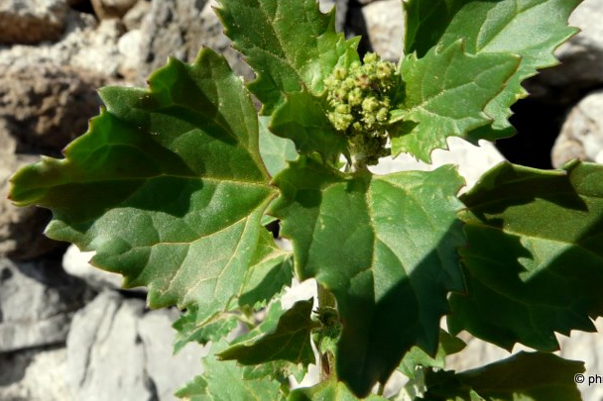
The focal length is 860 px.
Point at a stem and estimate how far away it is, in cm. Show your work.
Location: (325, 356)
Edges: (320, 283), (326, 379)
Apparent size = sqrt((326 - 320)**2 + (379 - 283)**2) = 96 px
Physical size ~ 2.1 cm
Depth = focal length * physical size / apparent size = 860 * 2.1 / 96 = 18.8 cm
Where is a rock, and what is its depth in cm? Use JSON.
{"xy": [598, 32], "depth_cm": 43.7}
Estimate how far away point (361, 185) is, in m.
0.16
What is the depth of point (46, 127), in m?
0.43
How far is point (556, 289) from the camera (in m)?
0.17
